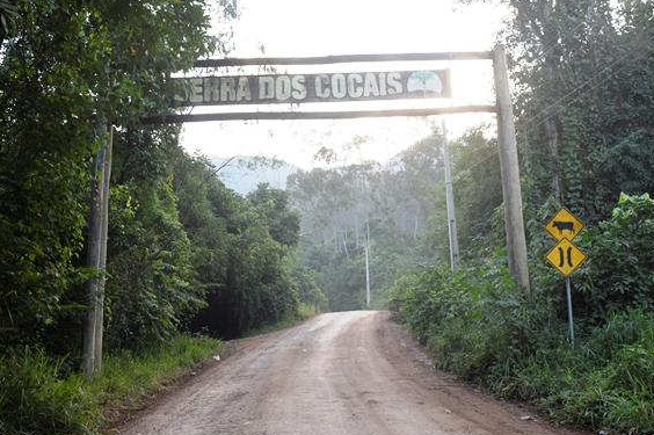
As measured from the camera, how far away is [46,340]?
9632mm

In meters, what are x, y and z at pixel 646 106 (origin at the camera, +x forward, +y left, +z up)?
(17.73, -9.20, 3.21)

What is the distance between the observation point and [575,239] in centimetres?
1096

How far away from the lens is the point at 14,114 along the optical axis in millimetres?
7064

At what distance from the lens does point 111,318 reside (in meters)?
11.2

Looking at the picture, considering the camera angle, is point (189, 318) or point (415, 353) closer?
point (415, 353)

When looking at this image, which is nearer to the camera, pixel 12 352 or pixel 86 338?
pixel 12 352

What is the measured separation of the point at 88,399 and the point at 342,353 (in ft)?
27.8

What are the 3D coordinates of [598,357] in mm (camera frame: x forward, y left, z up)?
(8784, -3846, -1983)

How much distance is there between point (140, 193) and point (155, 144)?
1388mm

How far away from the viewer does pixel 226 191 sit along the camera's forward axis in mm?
25616

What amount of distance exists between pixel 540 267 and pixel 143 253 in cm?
751

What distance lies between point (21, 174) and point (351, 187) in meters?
52.0

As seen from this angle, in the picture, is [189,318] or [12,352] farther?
[189,318]

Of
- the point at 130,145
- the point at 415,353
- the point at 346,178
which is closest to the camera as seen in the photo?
the point at 130,145

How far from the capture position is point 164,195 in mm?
15640

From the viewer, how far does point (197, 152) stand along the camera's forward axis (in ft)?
70.8

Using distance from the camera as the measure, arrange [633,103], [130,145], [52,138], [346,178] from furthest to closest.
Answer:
[346,178] → [633,103] → [130,145] → [52,138]

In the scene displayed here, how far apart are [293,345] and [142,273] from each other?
7.11m

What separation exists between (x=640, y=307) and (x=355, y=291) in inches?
2065

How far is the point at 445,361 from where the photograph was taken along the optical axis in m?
12.3

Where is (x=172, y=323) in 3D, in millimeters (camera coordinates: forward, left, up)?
(14844, 3767, -2562)

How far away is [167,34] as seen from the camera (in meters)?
6.80
